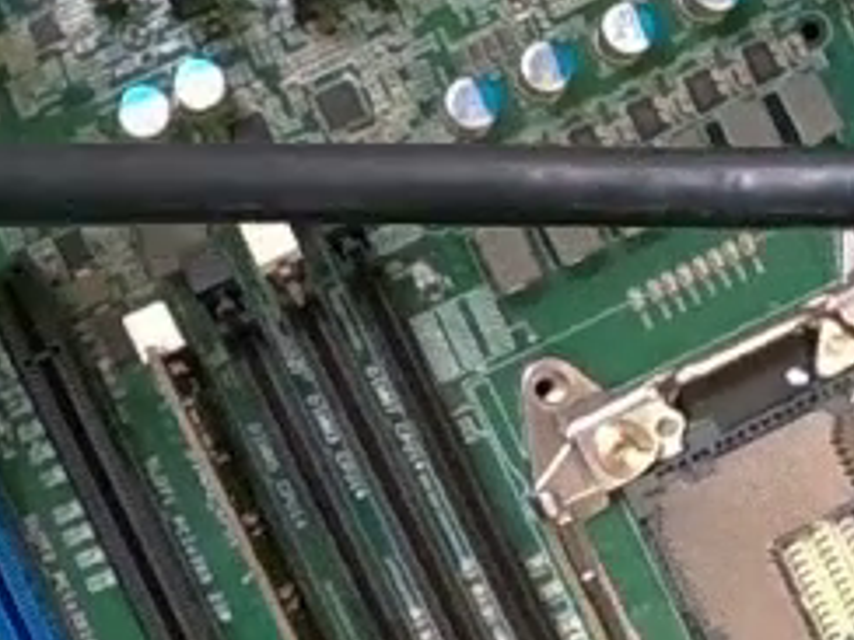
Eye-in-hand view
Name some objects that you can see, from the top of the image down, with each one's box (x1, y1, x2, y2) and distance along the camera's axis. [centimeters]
- cylindrical capacitor: [595, 0, 662, 66]; 20.8 cm
- cylindrical capacitor: [444, 73, 508, 140]; 20.8 cm

